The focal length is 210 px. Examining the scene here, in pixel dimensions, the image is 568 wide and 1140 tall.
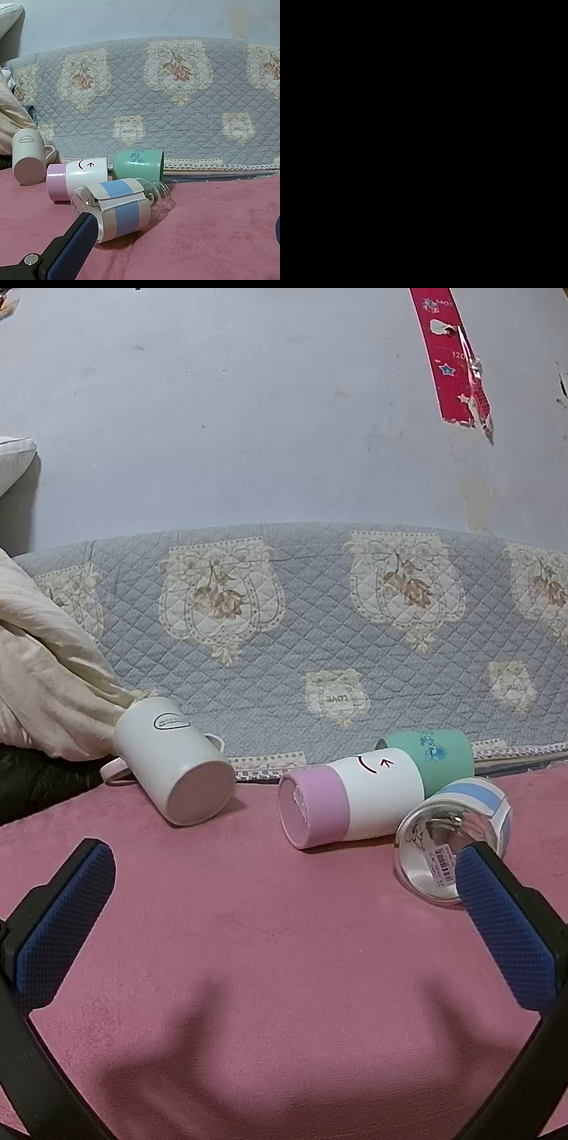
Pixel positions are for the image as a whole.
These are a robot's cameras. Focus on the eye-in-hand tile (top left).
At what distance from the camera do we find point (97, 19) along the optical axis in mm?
684

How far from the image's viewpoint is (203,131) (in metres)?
0.527

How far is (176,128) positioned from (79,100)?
1.010 ft

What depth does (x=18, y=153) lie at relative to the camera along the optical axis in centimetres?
38.5

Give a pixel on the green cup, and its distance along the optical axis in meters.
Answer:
(139, 164), 0.372 meters

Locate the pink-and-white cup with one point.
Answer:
[77,177]

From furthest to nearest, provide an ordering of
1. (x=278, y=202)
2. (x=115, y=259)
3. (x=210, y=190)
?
(x=210, y=190) > (x=278, y=202) > (x=115, y=259)

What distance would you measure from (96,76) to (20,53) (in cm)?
47.2

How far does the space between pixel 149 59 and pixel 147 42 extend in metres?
0.060

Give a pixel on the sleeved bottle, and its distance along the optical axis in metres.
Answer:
(122, 206), 0.257 metres

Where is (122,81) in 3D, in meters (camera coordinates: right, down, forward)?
(-0.054, -0.168, 0.602)

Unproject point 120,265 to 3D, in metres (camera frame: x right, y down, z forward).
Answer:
(-0.029, 0.143, 0.217)

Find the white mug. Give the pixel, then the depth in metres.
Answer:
(28,157), 0.379 metres

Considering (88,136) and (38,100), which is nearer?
(88,136)

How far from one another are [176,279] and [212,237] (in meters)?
0.080

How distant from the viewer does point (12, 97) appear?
0.516m

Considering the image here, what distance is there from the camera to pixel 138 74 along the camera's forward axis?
58.9cm

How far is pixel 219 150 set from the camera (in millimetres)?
501

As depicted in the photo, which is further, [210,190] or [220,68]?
[220,68]

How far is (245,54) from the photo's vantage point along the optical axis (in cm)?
52.2

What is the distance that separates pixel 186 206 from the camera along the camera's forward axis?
0.328 metres
